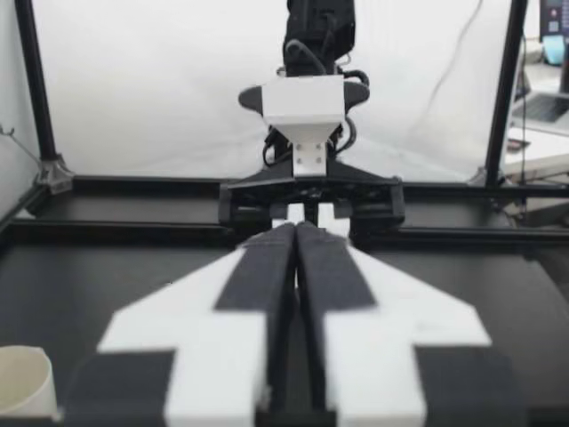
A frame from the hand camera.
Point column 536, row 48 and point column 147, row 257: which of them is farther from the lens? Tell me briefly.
Point column 536, row 48.
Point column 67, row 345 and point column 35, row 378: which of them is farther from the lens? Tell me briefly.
Point column 67, row 345.
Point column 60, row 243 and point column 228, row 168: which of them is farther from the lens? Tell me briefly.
Point column 228, row 168.
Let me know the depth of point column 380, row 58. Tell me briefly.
It's 835 mm away.
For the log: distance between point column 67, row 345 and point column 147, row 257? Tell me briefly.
Straight line: 166 mm.
